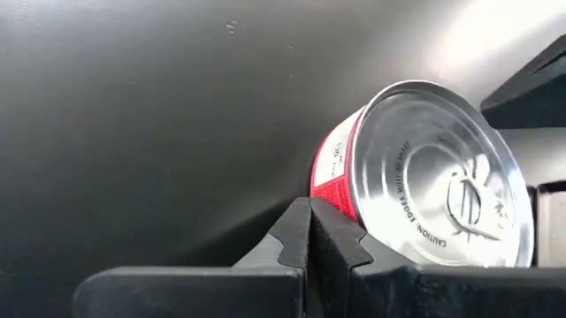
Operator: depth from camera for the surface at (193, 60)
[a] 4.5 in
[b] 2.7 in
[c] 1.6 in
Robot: a
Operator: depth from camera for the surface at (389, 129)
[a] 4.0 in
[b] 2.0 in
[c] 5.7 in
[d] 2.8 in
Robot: a
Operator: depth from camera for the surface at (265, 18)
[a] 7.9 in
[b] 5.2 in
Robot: b
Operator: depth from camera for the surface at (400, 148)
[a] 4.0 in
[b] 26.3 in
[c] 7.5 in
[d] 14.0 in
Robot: a
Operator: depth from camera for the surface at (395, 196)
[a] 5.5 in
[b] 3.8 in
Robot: b
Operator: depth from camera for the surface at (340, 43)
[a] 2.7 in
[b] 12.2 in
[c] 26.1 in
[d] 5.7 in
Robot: d
